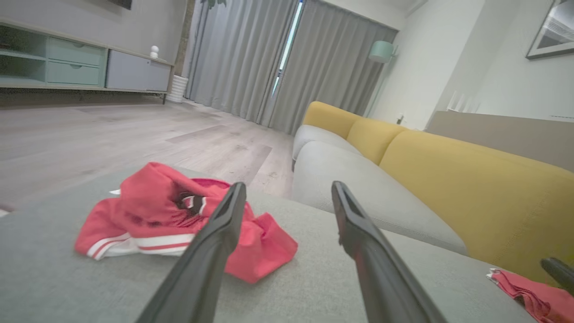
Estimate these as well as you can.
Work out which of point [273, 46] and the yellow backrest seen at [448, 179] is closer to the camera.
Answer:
the yellow backrest seen at [448, 179]
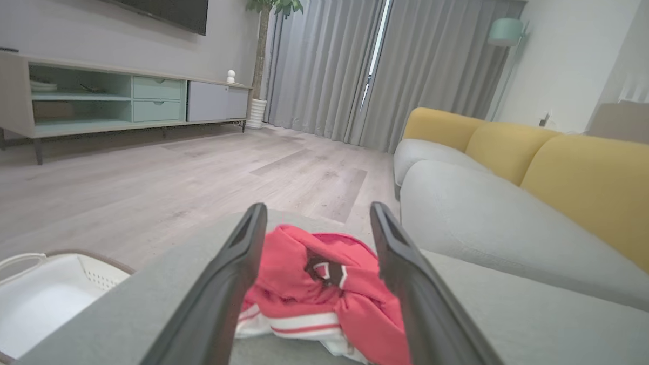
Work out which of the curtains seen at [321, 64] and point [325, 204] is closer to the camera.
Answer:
point [325, 204]
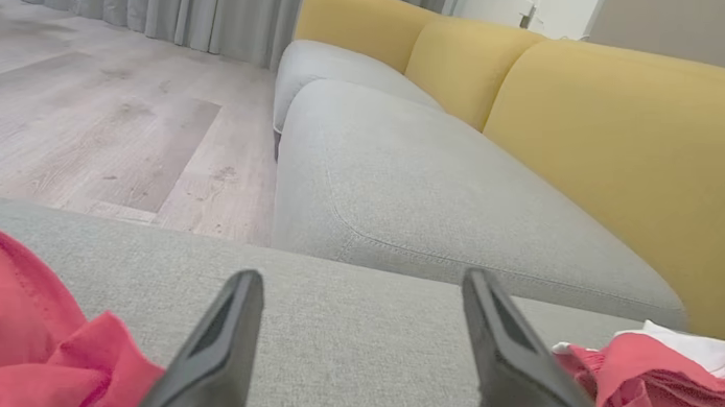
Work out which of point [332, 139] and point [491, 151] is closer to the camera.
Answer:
point [332, 139]
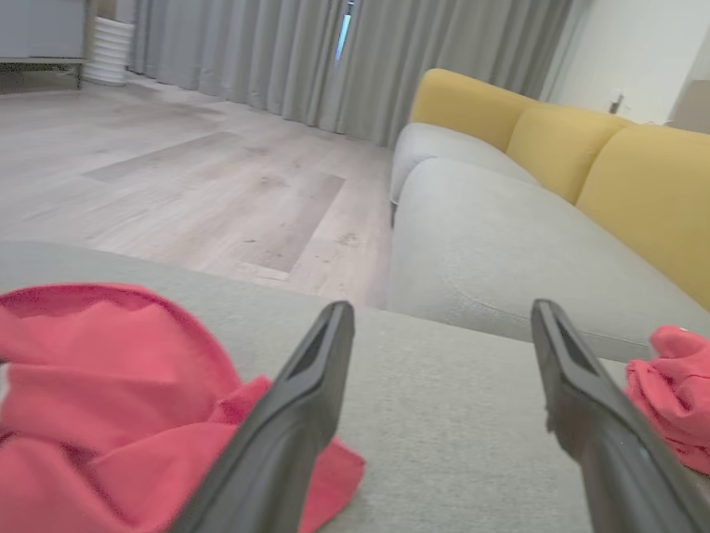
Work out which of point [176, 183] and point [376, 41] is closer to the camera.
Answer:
point [176, 183]
